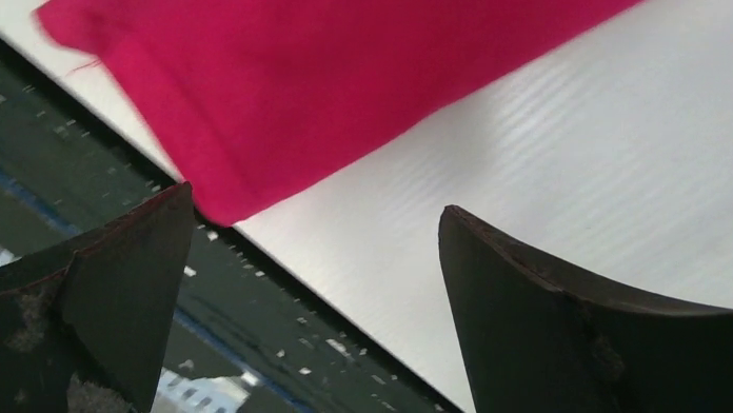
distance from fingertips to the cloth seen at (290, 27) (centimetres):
7.5
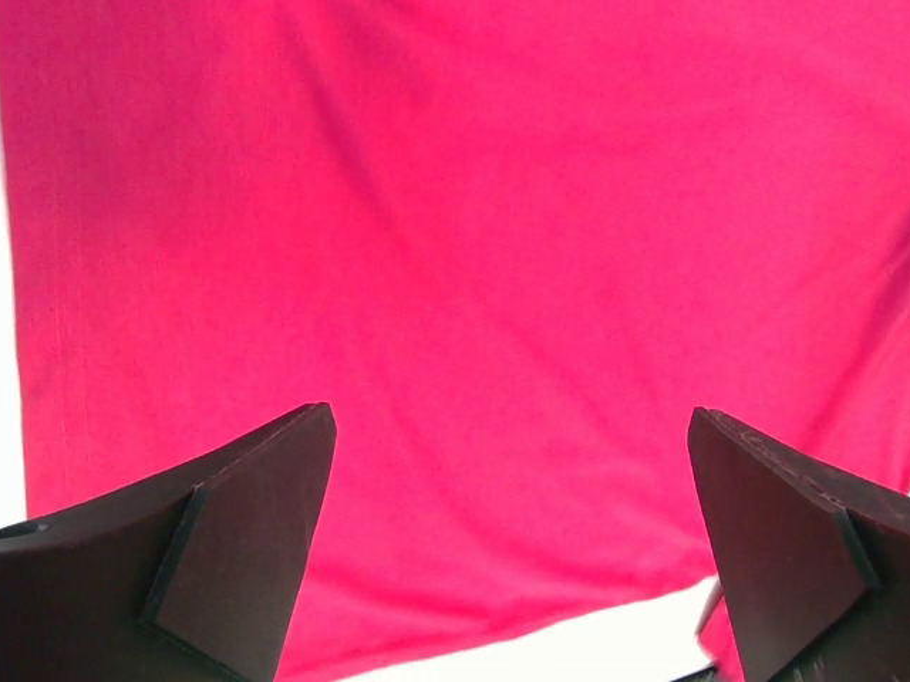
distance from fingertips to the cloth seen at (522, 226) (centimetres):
14.3
